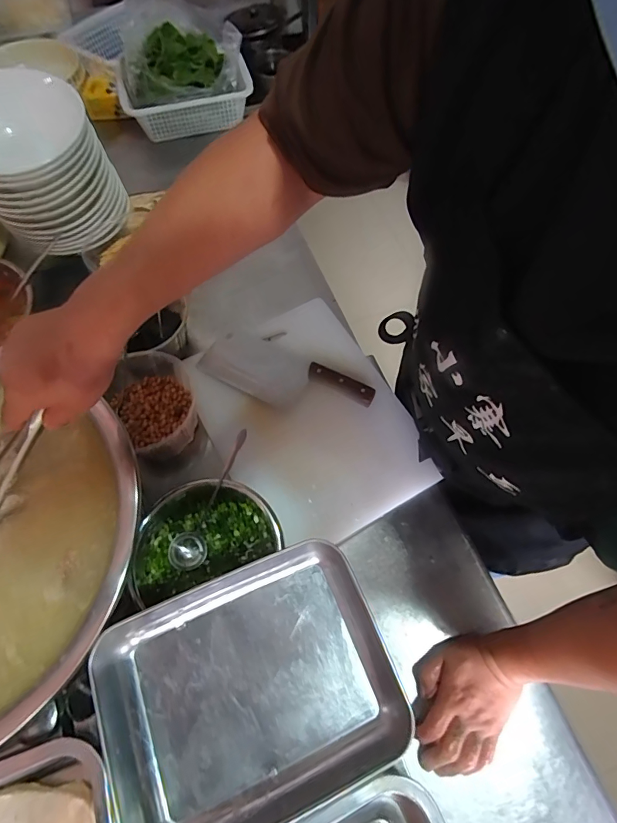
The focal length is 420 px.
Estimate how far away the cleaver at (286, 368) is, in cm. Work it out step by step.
Edge pixels: (224, 337), (369, 406)
Physical size ≈ 26.7 cm
Size in pixels = √((369 - 224)² + (406 - 337)²) = 161 px
Distance = focal length · physical size / size in pixels = 420 · 26.7 / 161 = 69.7 cm
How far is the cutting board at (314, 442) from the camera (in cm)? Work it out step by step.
Edge pixels: (258, 325), (375, 521)
Physical size ≈ 37.1 cm
Size in pixels = √((375 - 258)² + (521 - 325)²) = 228 px
Distance = focal length · physical size / size in pixels = 420 · 37.1 / 228 = 68.3 cm
